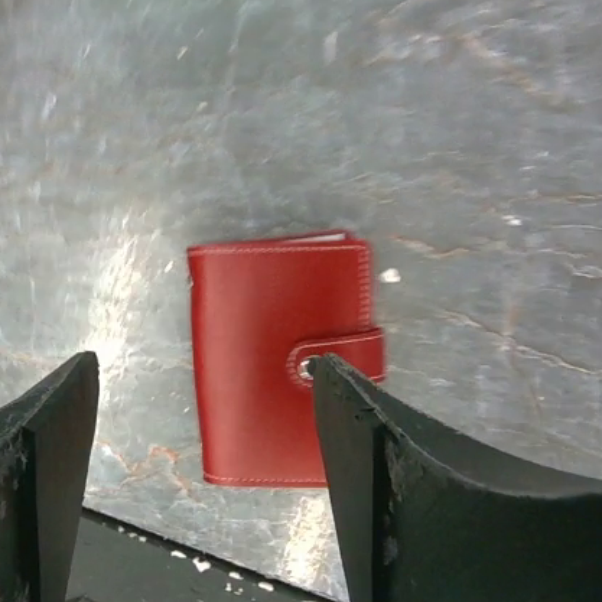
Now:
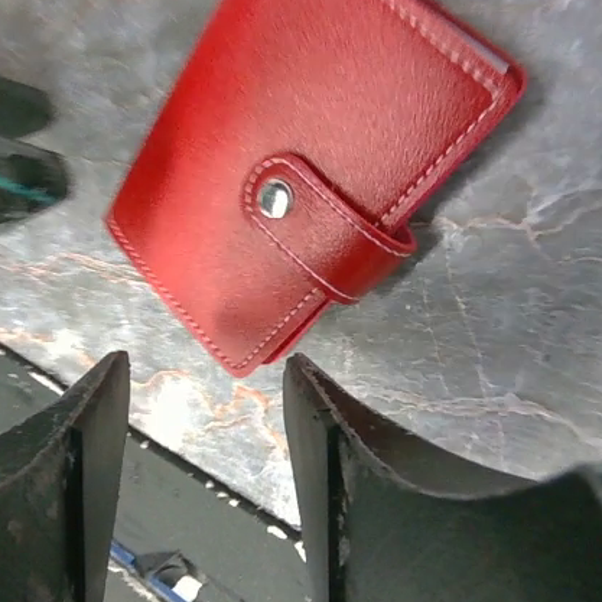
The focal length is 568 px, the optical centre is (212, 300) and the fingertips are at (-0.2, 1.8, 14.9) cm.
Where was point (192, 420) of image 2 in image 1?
[110, 479]
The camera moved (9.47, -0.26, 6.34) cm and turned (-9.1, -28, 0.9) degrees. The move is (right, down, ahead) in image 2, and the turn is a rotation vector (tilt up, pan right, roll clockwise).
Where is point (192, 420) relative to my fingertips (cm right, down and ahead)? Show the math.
In image 1: (110, 479)
Lens distortion: small
With the camera's turn undone = (110, 479) rotated by (9.1, 28, -0.9) degrees = (396, 386)
Shift in x = 396 − 192 = 204 px
Pixels from centre = 396 − 212 = 184 px
Depth = (focal length × move right − pixels from centre × move ahead) ÷ shift = (568 × 9.47 − 184 × 6.34) ÷ 204 = (5378.96 − 1166.56) ÷ 204 = 4212.4 ÷ 204 = 20.6 cm
Right of the camera = (x − centre x) × depth ÷ focal length = (192 − 212) × 20.6 ÷ 568 = -0.7 cm
Down from the camera = (y − centre y) × depth ÷ focal length = (420 − 300) × 20.6 ÷ 568 = 4.4 cm
From the fingertips = (right, down, depth) − fingertips = (-0.7, 4.4, 20.6) − (-0.2, 1.8, 14.9) = (-0.5, 2.6, 5.7) cm
If I closed now, would that point be between the fingertips? no
